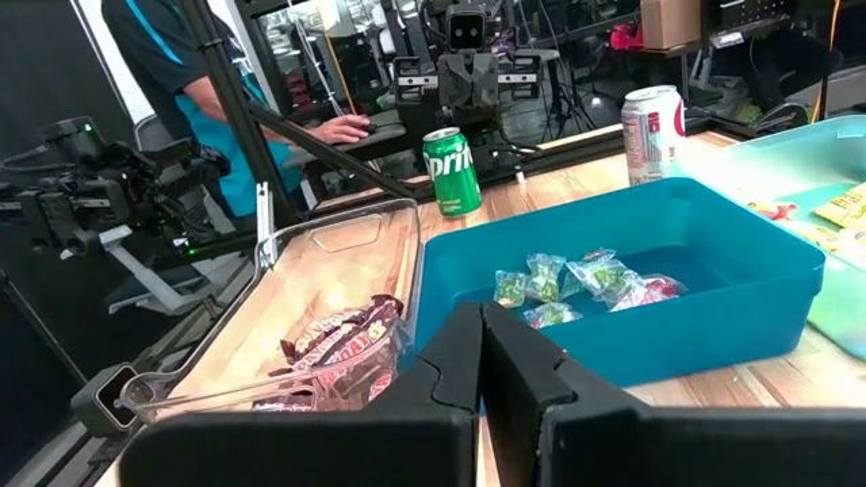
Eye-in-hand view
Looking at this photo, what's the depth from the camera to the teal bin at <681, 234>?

About 42.1 cm

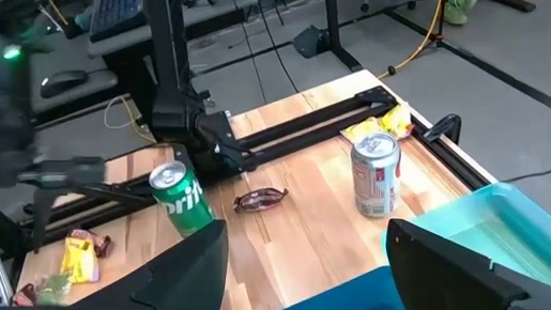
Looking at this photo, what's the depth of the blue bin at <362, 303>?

About 41.7 cm

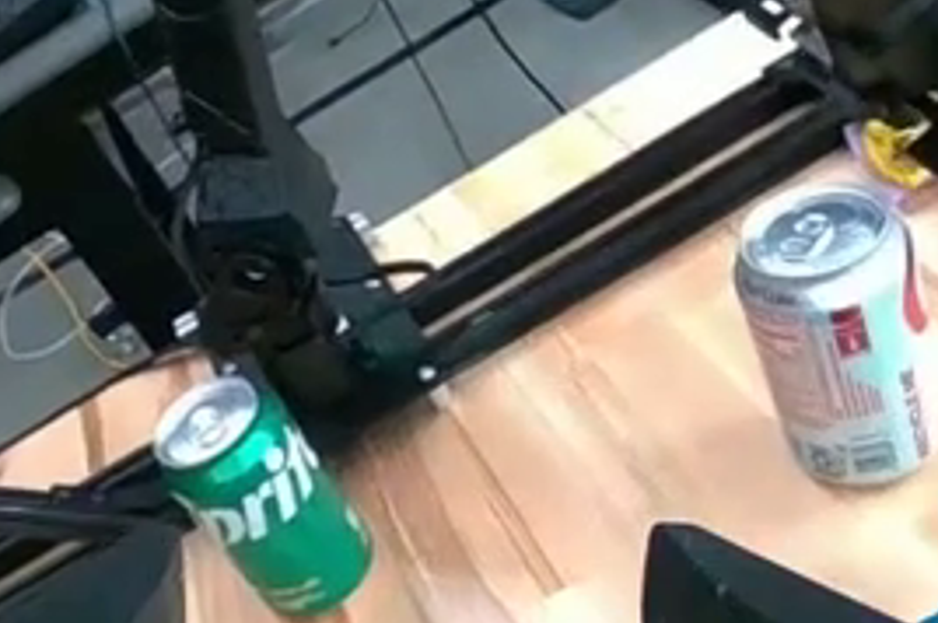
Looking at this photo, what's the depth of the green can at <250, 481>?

About 51.4 cm

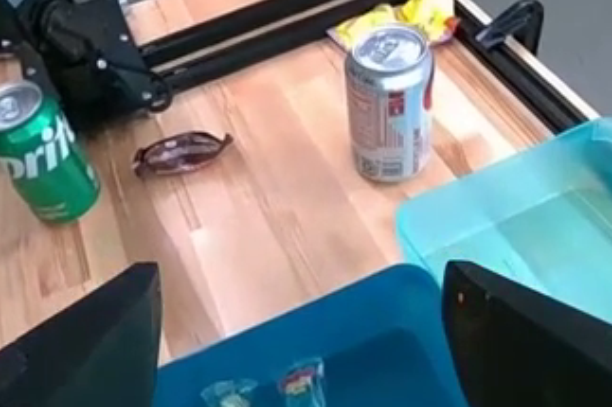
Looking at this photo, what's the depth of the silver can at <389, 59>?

About 43.5 cm

